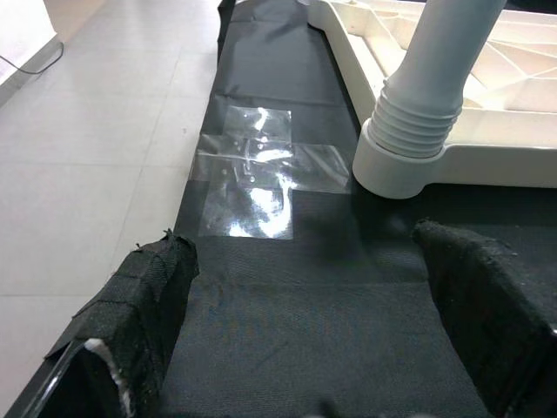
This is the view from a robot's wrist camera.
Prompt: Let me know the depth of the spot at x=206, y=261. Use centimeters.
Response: 19.0

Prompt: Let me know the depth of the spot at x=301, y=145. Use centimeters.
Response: 27.4

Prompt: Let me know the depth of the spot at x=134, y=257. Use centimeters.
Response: 8.0

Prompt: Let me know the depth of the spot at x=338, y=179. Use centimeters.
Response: 24.8

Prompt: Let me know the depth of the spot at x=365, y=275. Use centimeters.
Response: 19.2

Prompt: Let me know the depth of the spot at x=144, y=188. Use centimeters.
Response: 118.2

